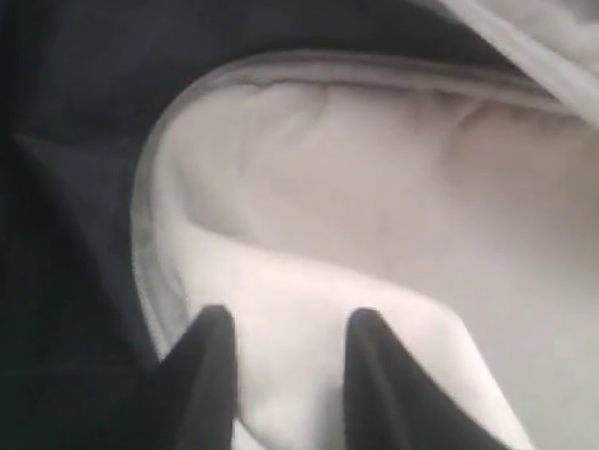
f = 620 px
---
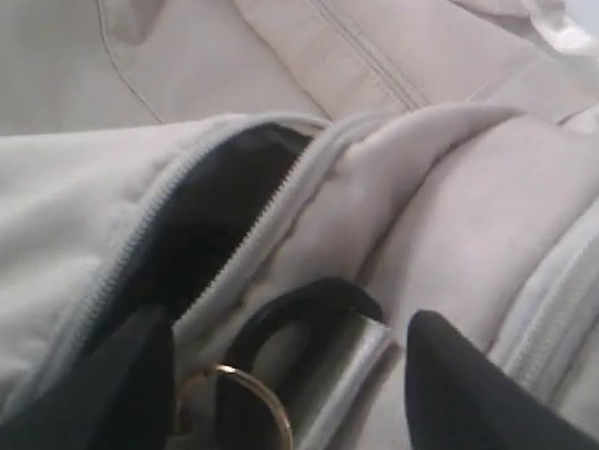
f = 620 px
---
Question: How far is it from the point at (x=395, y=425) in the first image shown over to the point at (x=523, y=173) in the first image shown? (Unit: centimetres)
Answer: Roughly 12.1 centimeters.

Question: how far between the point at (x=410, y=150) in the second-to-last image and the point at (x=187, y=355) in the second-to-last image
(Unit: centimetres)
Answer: Roughly 10.3 centimeters.

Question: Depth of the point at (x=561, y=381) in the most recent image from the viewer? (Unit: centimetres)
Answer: Roughly 13.2 centimeters.

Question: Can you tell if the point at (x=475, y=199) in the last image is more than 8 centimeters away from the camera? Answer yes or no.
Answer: Yes.

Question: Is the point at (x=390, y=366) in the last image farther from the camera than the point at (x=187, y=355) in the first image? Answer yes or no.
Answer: Yes.

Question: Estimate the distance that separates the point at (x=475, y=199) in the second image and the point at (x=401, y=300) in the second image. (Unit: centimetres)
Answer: Roughly 3.1 centimeters.

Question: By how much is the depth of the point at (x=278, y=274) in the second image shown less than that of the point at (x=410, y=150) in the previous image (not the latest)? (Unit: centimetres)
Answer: 3.2 centimeters.

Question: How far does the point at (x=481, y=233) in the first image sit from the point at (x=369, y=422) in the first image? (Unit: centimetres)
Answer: Roughly 9.7 centimeters.

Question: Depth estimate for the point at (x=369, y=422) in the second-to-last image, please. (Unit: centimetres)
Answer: Roughly 9.4 centimeters.

